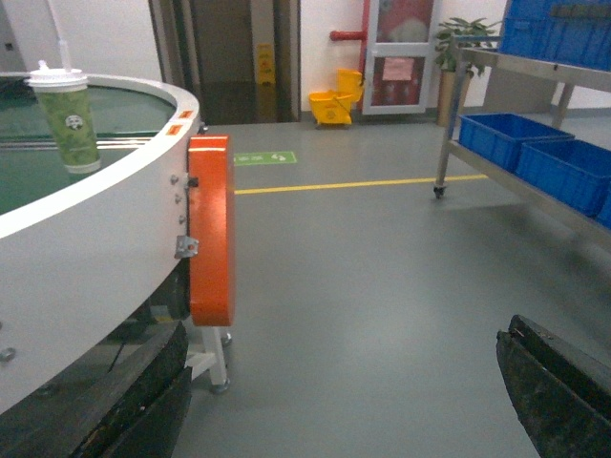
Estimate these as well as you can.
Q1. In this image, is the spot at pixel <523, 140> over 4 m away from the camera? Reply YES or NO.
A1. NO

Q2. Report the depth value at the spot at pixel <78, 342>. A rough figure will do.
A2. I'd say 0.6 m.

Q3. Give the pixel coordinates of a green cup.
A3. <68, 120>

